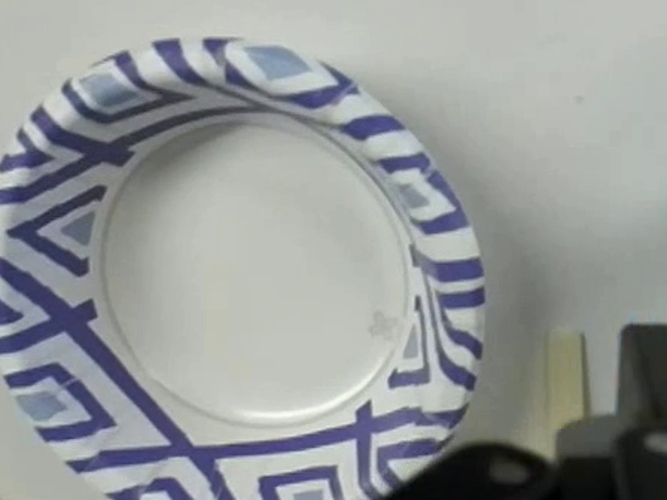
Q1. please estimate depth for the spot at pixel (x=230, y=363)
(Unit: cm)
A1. 35.8 cm

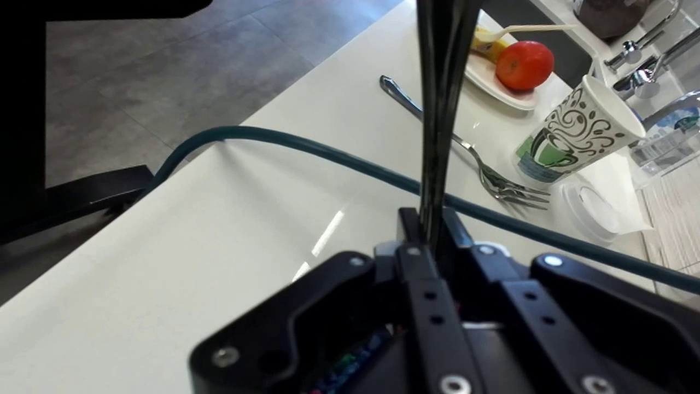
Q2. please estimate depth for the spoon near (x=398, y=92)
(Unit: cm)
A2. 42.7 cm

